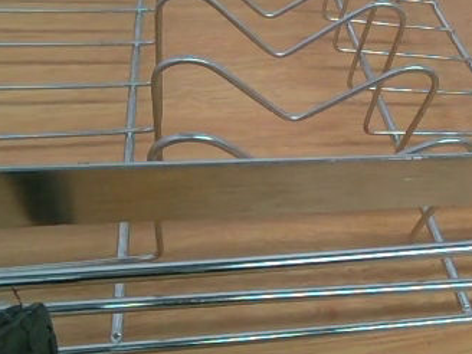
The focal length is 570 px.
Question: What distance is the dish rack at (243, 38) from the robot's fingertips (millimetres)?
Answer: 258 mm

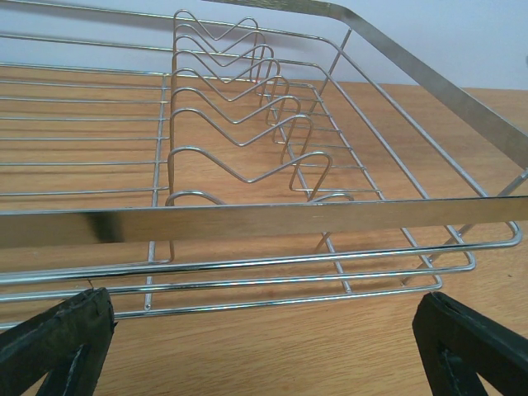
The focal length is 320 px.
Question: What distance is the dish rack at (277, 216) from the robot's fingertips (millimetres)?
Answer: 41 mm

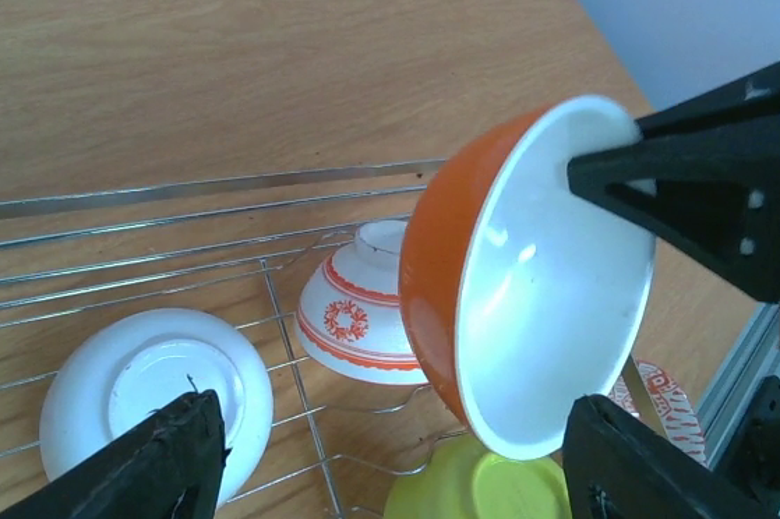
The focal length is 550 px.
Question: What distance is the orange bowl at (525, 282) from the robot's fingertips (millimetres)?
Answer: 144 mm

